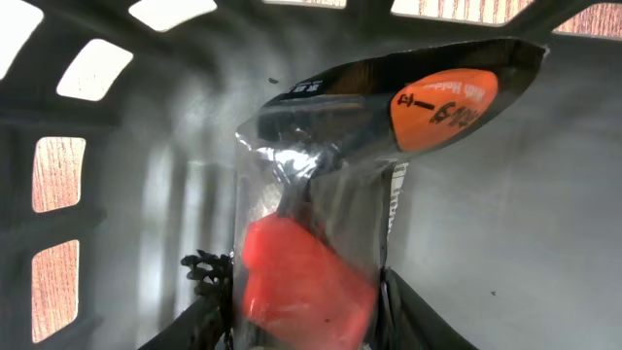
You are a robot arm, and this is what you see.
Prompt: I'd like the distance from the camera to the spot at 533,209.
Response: about 9.8 cm

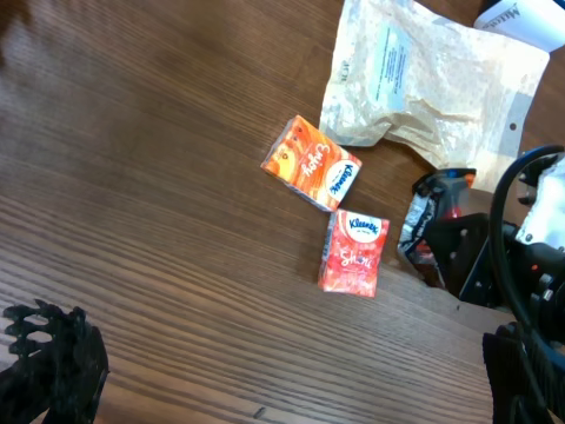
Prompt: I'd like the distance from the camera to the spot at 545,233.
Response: about 27.3 cm

